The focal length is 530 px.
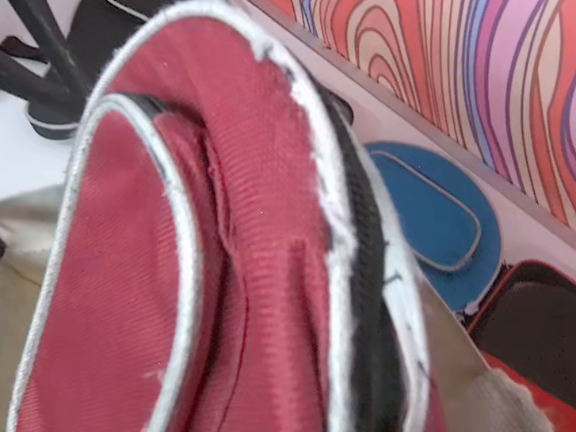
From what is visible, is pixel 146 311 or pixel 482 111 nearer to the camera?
pixel 146 311

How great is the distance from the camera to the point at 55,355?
0.183 meters

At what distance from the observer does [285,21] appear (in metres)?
0.760

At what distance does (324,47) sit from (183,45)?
630 mm

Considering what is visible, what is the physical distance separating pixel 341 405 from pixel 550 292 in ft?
1.697

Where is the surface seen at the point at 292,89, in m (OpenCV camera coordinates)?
(0.001, -0.022, 0.095)

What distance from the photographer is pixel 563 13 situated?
48.7cm

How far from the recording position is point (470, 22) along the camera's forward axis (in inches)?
22.06

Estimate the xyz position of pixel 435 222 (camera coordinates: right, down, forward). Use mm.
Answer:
(153, 4, 545)

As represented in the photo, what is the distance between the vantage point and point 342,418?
0.244 ft

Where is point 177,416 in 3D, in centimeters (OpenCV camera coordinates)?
(-2.2, 3.8, 11.5)

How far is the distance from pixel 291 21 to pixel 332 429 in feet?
2.427

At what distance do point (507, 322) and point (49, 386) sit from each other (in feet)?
1.411

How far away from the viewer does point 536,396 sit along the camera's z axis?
0.475m

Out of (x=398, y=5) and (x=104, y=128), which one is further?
(x=398, y=5)

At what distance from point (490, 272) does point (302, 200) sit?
1.582ft

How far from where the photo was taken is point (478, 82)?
1.961ft

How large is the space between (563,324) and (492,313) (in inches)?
2.77

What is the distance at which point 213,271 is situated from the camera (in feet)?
0.374

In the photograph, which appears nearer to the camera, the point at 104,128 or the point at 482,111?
the point at 104,128

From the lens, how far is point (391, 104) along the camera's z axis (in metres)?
0.693
